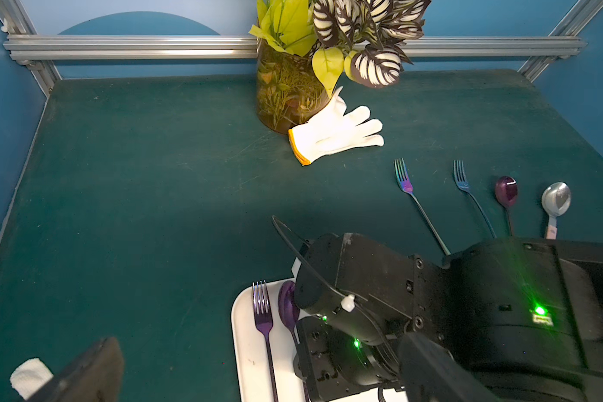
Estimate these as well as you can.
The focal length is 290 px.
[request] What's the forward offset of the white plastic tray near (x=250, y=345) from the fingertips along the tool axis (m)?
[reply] 0.169 metres
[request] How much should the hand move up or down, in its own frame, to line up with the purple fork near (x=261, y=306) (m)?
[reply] Down by 0.227 metres
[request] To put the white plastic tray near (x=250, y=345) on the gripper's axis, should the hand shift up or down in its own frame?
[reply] Down
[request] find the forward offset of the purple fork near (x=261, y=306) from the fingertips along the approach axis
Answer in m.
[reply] 0.203 metres
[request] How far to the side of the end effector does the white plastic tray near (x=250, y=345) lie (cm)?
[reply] Left by 1.3 centimetres
